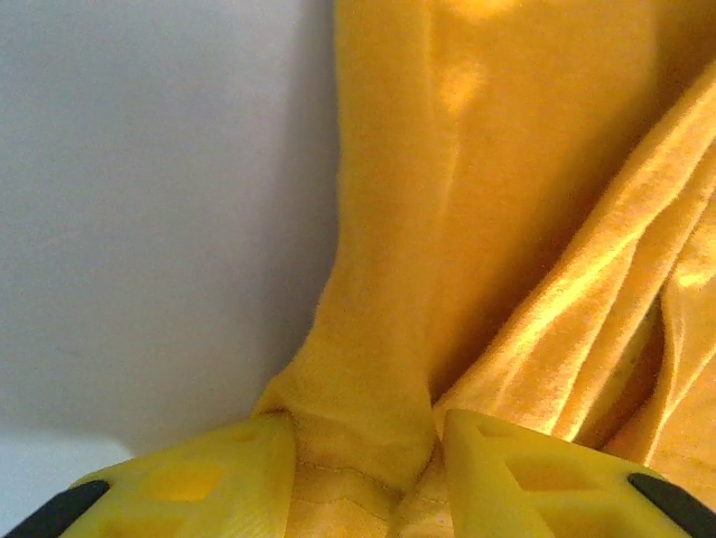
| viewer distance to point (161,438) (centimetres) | 8.0 |
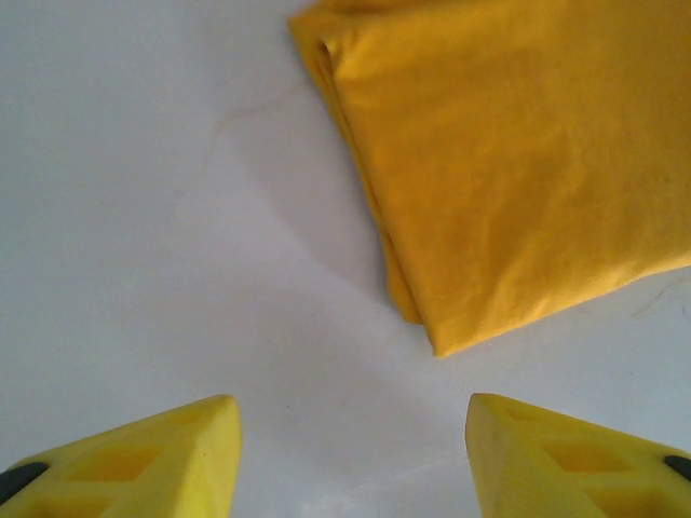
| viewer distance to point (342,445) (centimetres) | 25.6 |
